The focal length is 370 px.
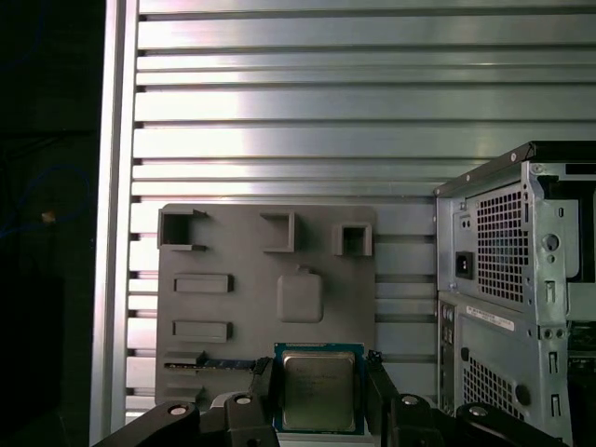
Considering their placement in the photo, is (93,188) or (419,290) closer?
(419,290)

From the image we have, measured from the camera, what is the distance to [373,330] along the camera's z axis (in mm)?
365

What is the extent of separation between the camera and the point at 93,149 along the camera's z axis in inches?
50.90

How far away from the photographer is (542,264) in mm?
199

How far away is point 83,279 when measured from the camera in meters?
1.264

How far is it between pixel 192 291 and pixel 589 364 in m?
0.380

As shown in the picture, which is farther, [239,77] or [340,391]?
[239,77]

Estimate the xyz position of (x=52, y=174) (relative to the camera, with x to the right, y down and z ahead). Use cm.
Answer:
(-86.6, -19.2, 129.6)

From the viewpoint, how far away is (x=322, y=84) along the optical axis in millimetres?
387

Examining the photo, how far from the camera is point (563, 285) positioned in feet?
0.651

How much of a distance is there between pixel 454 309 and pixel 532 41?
29.2 centimetres

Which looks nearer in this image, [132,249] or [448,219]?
[448,219]

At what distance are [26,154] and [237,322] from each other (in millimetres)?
1353

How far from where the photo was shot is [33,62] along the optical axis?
1.333 metres

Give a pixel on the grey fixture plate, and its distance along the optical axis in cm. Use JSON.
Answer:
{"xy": [234, 252], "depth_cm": 37.4}

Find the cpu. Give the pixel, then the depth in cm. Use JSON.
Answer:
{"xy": [318, 396], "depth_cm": 14.8}

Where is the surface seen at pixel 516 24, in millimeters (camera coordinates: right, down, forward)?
(228, -212, 379)

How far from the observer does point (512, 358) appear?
223 mm

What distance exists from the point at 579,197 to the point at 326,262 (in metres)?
0.216
